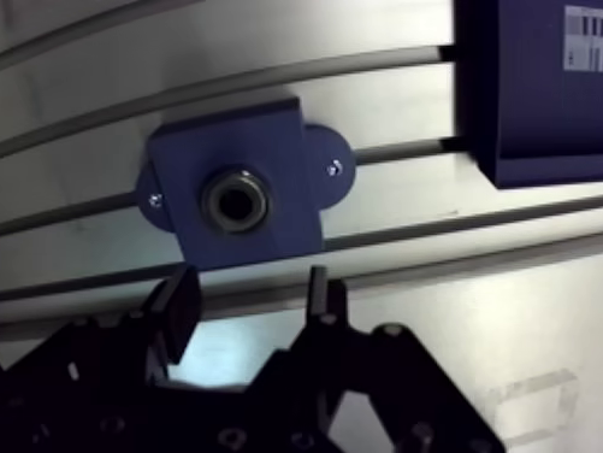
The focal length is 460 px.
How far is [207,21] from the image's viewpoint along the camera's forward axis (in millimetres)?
206

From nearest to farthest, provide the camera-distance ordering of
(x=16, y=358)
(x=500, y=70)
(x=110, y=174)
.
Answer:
(x=500, y=70) < (x=110, y=174) < (x=16, y=358)

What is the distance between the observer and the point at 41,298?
285 mm

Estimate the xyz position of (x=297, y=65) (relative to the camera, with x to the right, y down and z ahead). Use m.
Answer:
(-0.003, -0.081, 0.223)

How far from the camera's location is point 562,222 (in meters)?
0.259

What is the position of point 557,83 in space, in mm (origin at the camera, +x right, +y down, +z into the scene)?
(136, -78, 211)

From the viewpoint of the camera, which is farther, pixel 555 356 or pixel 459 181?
pixel 555 356

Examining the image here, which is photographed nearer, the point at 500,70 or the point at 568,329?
the point at 500,70

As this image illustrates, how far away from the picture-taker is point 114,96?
0.222m

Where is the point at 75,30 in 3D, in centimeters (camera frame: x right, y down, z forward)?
(-12.2, -10.4, 20.9)

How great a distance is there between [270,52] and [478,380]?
26.0 centimetres

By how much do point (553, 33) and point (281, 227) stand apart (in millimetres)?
176

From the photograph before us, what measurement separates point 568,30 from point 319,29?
0.132 metres

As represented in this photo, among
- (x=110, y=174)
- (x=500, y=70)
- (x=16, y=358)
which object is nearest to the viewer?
(x=500, y=70)

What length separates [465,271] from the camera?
26.6 centimetres

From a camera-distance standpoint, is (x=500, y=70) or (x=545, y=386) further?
(x=545, y=386)

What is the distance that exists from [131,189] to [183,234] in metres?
0.045

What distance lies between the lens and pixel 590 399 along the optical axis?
32.7 cm

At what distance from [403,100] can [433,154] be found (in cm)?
3.5

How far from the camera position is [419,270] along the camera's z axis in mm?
271

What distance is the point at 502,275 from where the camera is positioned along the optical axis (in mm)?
262

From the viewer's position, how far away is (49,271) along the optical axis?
0.274 metres

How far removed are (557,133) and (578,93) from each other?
1.03 inches
